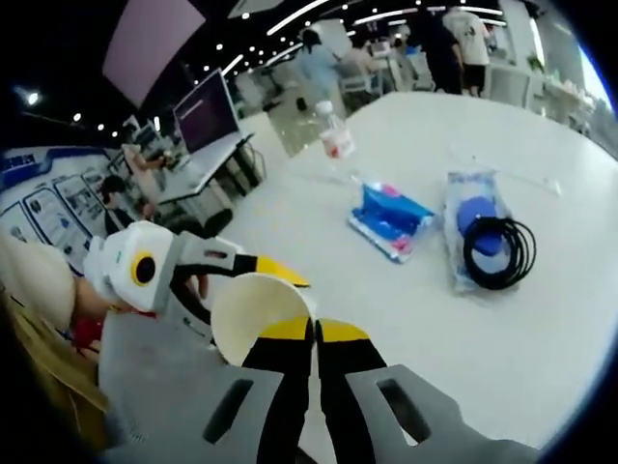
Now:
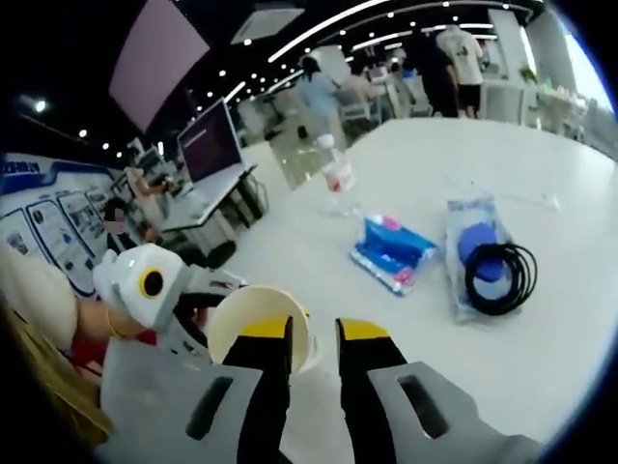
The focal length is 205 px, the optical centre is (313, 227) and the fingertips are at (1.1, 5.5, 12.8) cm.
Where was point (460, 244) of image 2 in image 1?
[459, 214]
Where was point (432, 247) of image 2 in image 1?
[430, 216]
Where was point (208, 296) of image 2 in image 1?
[205, 266]
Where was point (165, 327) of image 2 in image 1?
[164, 306]
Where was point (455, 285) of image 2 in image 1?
[453, 256]
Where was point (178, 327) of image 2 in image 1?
[176, 303]
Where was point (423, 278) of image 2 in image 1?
[421, 246]
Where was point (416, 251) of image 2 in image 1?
[415, 219]
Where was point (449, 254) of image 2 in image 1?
[448, 224]
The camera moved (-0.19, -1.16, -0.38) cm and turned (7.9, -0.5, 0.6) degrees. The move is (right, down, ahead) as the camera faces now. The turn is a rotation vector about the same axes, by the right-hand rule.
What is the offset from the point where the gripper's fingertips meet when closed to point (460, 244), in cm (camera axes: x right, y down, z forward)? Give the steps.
In image 1: (459, 214)
Lens distortion: too large to triangulate
Depth ≈ 25.3 cm
Right of the camera ≈ 22.4 cm
Down from the camera ≈ 2.5 cm
Offset = (right, down, depth) - fingertips = (22.4, 2.5, 25.3) - (1.1, 5.5, 12.8) = (21.3, -3.0, 12.5) cm
Between the fingers? no
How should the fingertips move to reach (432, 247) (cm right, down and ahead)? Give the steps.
In image 1: (430, 216)
Lens distortion: too large to triangulate
Depth ≈ 24.5 cm
Right of the camera ≈ 16.2 cm
Down from the camera ≈ 2.7 cm
Offset = (right, down, depth) - fingertips = (16.2, 2.7, 24.5) - (1.1, 5.5, 12.8) = (15.1, -2.8, 11.7) cm
Between the fingers? no
